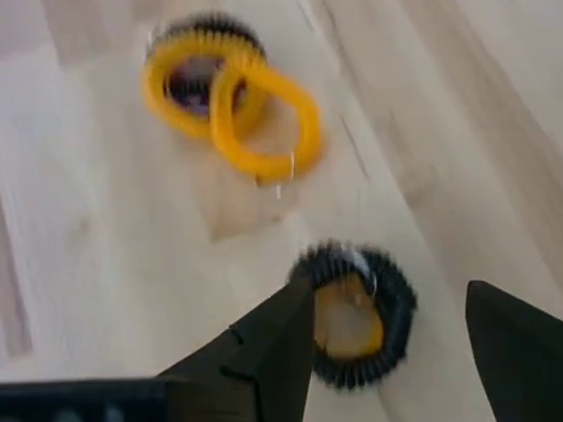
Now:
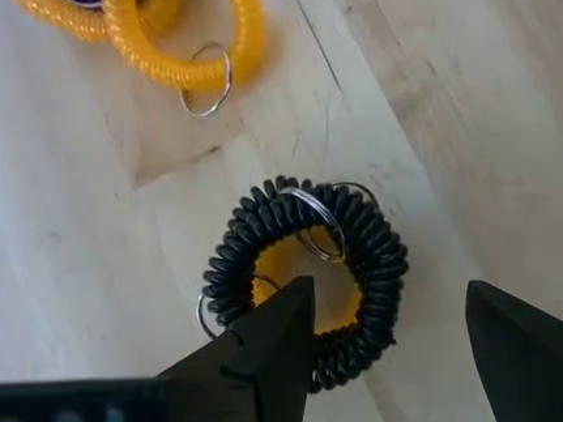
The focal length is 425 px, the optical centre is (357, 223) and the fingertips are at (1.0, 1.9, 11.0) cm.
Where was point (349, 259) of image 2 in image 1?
[375, 298]
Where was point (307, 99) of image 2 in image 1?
[345, 189]
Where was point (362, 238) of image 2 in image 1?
[385, 283]
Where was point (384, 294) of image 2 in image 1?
[400, 322]
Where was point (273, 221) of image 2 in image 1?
[320, 271]
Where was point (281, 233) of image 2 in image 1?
[325, 279]
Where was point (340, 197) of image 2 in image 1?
[370, 253]
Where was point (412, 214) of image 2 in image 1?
[418, 276]
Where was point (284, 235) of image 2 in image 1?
[327, 281]
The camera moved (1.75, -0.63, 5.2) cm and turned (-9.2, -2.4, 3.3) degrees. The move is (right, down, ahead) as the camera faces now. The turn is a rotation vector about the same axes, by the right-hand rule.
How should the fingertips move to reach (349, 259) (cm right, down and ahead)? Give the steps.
Same point in image 1: (375, 298)
Lens distortion: small
Without the rotation = (375, 298) rotated by (9.2, 2.4, -3.3) degrees = (395, 227)
Shift in x = 395 - 349 = 46 px
Pixels from centre = 395 - 357 = 38 px
Depth = (focal length * move right - pixels from centre * move ahead) / shift = (425 * 1.75 - 38 * 5.2) / 46 = (743.75 - 197.6) / 46 = 546.15 / 46 = 11.9 cm
Right of the camera = (x - centre x) * depth / focal length = (349 - 357) * 11.9 / 425 = -0.2 cm
Down from the camera = (y - centre y) * depth / focal length = (259 - 223) * 11.9 / 425 = 1.0 cm
Offset = (right, down, depth) - fingertips = (-0.2, 1.0, 11.9) - (1.0, 1.9, 11.0) = (-1.2, -0.9, 0.9) cm
Between the fingers? maybe
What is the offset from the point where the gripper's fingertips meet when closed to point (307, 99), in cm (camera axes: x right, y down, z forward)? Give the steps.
Same point in image 1: (345, 189)
Lens distortion: small
Without the rotation = (345, 189) rotated by (9.2, 2.4, -3.3) degrees = (359, 119)
Shift in x = 359 - 307 = 52 px
Pixels from centre = 359 - 357 = 2 px
Depth = (focal length * move right - pixels from centre * move ahead) / shift = (425 * 1.75 - 2 * 5.2) / 52 = (743.75 - 10.4) / 52 = 733.35 / 52 = 14.1 cm
Right of the camera = (x - centre x) * depth / focal length = (307 - 357) * 14.1 / 425 = -1.7 cm
Down from the camera = (y - centre y) * depth / focal length = (99 - 223) * 14.1 / 425 = -4.1 cm
Offset = (right, down, depth) - fingertips = (-1.7, -4.1, 14.1) - (1.0, 1.9, 11.0) = (-2.7, -6.0, 3.1) cm
Between the fingers? no
